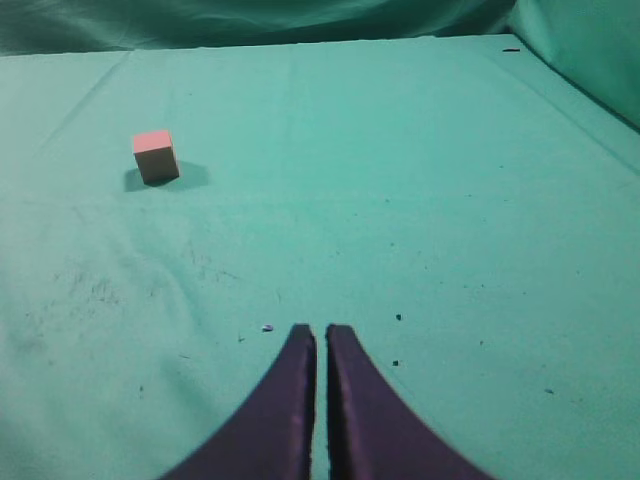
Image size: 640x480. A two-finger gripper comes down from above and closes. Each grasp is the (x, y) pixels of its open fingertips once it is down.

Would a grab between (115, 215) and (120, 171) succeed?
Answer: No

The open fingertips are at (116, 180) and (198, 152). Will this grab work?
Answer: Yes

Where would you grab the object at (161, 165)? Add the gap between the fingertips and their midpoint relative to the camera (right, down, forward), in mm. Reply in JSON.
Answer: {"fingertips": [[127, 169], [190, 158]], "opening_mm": 53, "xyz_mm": [-141, -50, 426]}

